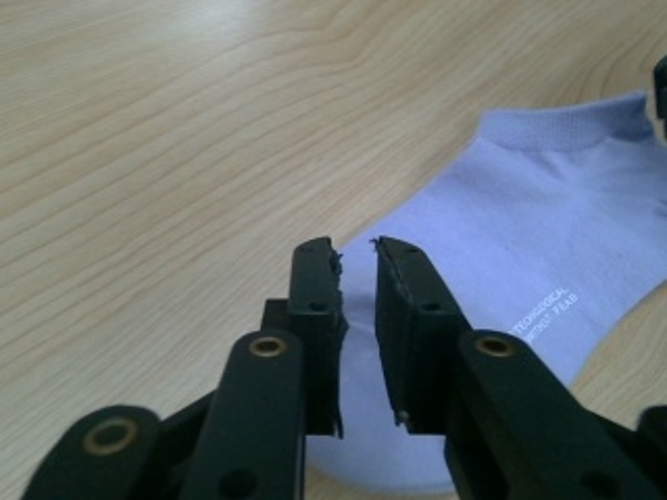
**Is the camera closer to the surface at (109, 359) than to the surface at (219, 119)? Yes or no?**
Yes.

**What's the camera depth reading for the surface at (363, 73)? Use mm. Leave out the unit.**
212

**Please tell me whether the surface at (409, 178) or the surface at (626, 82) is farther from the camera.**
surface at (626, 82)

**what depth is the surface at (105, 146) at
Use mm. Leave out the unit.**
173

